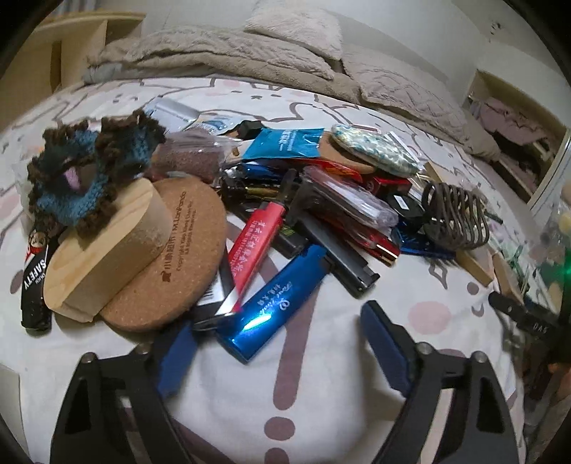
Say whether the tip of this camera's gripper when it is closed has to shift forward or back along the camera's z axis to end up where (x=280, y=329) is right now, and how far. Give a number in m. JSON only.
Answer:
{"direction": "back", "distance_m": 0.024}

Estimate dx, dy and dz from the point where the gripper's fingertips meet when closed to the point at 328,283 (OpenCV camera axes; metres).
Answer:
(0.028, -0.011, 0.000)

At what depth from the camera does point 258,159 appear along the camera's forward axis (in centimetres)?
17.3

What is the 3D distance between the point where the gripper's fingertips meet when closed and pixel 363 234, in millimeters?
68

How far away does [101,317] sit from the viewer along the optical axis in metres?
0.081

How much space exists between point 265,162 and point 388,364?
0.161 m

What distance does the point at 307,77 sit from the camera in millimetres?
517

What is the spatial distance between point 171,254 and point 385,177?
202 millimetres

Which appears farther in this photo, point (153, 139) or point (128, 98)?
point (128, 98)

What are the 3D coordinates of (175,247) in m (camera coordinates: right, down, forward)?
(-0.050, 0.001, 0.094)

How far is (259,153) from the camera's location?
175 millimetres

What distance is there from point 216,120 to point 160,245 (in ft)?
0.785

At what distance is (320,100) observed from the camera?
1.488 ft

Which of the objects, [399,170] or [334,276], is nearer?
[334,276]

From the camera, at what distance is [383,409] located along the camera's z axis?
0.082 metres

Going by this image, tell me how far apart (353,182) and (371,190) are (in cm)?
3.5

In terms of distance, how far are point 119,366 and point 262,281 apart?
87 mm

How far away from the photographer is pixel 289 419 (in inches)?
2.97

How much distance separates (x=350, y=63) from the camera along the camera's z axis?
616mm

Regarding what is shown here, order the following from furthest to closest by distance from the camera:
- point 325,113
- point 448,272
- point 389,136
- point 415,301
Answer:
point 325,113 → point 389,136 → point 448,272 → point 415,301

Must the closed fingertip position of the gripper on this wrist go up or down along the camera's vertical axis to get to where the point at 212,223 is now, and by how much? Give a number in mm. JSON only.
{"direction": "up", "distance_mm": 45}

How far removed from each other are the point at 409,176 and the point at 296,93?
1.357 ft

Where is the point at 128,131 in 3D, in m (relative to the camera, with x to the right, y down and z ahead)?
(-0.073, -0.054, 0.075)

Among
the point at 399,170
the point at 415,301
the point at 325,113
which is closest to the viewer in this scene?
the point at 415,301

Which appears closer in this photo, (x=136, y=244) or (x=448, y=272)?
(x=136, y=244)

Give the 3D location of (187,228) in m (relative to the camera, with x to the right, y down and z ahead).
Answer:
(-0.047, -0.008, 0.100)

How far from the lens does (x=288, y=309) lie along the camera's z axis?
4.30 inches
